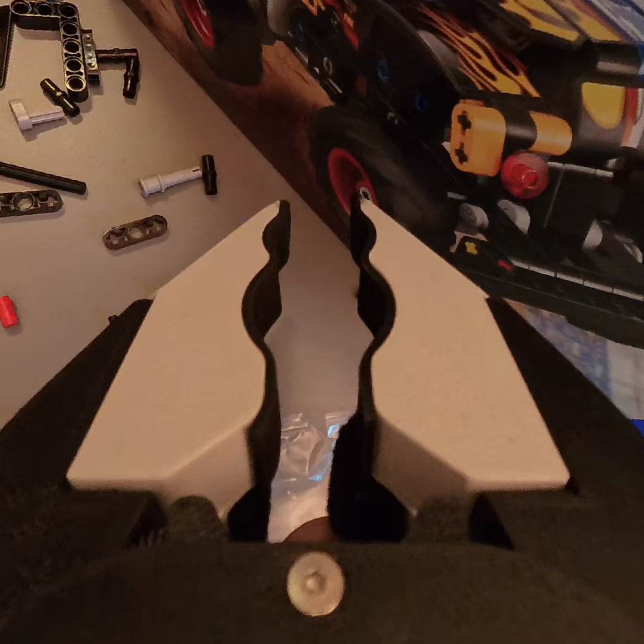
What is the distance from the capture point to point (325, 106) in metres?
0.144

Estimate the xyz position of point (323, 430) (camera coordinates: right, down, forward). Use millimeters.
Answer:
(1, 40, 195)

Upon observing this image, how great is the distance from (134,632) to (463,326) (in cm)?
6.4

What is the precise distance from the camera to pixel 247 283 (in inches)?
3.83

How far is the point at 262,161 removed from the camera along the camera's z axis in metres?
0.199

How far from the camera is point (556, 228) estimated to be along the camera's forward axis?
119 millimetres

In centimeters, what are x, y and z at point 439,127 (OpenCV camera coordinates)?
(3.1, -5.2, 12.0)

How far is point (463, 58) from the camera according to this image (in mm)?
101

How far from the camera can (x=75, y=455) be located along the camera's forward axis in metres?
0.069

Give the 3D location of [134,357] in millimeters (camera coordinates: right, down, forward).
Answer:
(-31, 5, 82)

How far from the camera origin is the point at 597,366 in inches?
5.82

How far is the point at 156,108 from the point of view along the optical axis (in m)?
0.186

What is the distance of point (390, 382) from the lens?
0.260 feet
